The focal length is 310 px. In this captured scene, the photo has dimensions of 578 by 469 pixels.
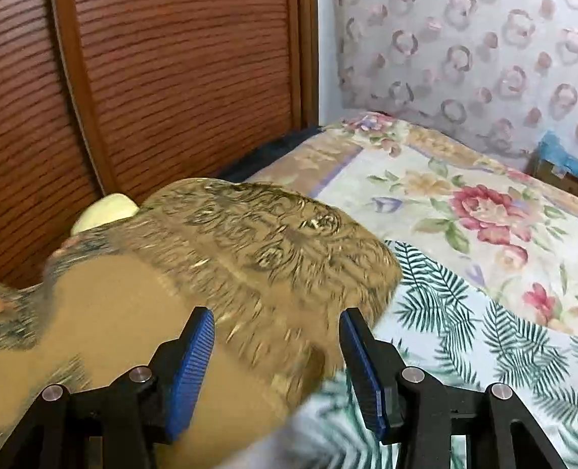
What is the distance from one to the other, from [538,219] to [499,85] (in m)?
0.982

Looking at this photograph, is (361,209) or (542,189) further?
(542,189)

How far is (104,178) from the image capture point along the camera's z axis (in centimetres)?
61.9

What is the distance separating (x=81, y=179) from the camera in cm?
60.3

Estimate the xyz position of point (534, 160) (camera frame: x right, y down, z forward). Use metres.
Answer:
(1.280, -0.383, 1.244)

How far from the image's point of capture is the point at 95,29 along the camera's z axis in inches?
17.54

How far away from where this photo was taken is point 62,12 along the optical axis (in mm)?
368

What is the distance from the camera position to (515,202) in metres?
0.713

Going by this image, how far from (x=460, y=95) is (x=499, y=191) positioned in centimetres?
94.0

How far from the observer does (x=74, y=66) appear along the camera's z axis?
0.452m

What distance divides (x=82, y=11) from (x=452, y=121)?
170.1cm

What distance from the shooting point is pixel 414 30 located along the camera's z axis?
4.429 ft

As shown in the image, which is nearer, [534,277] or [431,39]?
[534,277]

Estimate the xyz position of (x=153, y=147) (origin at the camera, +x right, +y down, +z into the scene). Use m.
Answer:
(-0.324, -0.210, 0.698)

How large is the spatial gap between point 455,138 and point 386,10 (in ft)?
2.688

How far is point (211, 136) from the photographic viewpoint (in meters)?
0.827

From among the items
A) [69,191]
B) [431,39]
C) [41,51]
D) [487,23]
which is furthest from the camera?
[431,39]

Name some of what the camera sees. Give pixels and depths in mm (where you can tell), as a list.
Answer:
- floral quilt [481,214]: 664 mm
- blue-topped box [562,166]
